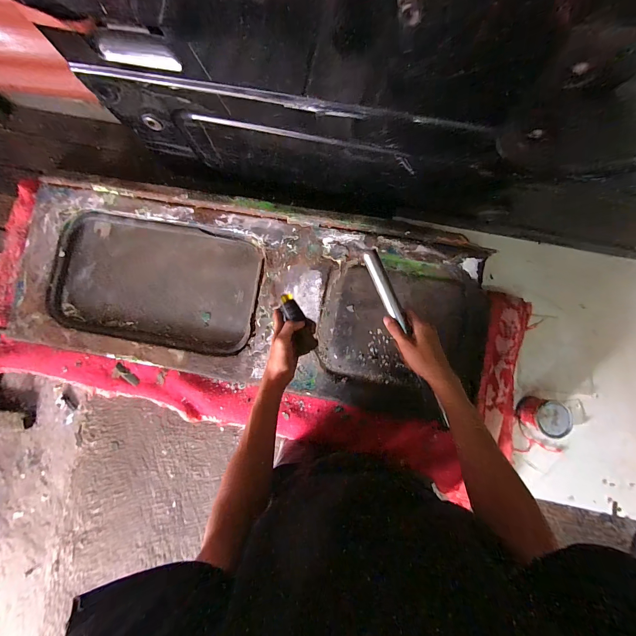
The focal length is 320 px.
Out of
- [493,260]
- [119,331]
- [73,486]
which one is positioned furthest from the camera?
[73,486]

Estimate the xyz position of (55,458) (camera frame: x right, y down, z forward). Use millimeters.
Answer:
(-1228, 654, 1437)

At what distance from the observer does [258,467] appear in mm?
472

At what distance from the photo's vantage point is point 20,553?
1384 millimetres

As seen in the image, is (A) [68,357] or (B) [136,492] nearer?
(A) [68,357]

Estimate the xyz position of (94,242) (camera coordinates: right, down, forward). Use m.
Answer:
(-0.497, -0.169, 0.675)

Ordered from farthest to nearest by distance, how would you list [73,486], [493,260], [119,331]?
1. [73,486]
2. [493,260]
3. [119,331]

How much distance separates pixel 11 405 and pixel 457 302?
1.938 metres

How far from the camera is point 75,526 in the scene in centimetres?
130.0

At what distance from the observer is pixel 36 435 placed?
4.748 ft

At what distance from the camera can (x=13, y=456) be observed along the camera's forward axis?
4.675 ft

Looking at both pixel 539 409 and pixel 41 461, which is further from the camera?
pixel 41 461

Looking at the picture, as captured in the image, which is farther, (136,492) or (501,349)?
(136,492)

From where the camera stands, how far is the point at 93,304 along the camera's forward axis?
2.202 feet

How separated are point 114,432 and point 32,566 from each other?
0.699m

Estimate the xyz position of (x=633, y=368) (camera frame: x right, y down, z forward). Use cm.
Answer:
(69.6, 11.1, 73.4)

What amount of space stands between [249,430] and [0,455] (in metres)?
1.742

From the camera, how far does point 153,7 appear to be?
345 millimetres

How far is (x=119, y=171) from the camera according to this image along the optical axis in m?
0.671

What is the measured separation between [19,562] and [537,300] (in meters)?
2.252

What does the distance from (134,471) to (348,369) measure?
4.028ft

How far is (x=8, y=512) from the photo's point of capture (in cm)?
141.3

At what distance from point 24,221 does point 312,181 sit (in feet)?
2.264
